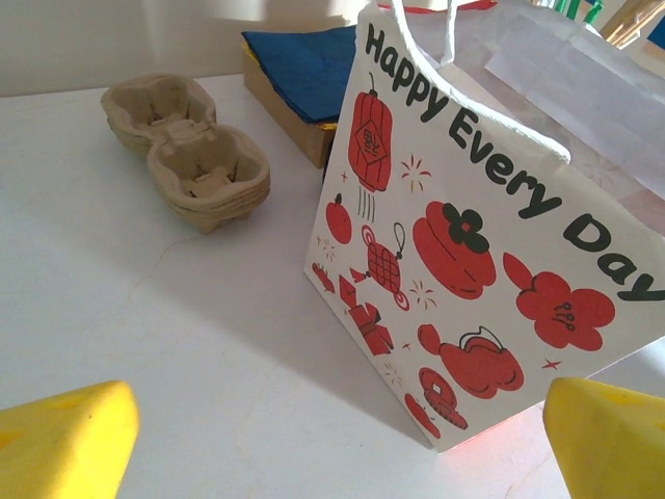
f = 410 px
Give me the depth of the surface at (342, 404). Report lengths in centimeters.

34.7 cm or so.

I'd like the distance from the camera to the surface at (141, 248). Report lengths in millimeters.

Looks like 407 mm.

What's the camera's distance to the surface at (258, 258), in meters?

Maybe 0.423 m.

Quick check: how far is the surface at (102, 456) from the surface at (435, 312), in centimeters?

That's roughly 21.1 cm.

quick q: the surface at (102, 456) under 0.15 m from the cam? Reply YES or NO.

YES

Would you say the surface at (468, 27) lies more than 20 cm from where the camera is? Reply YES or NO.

YES

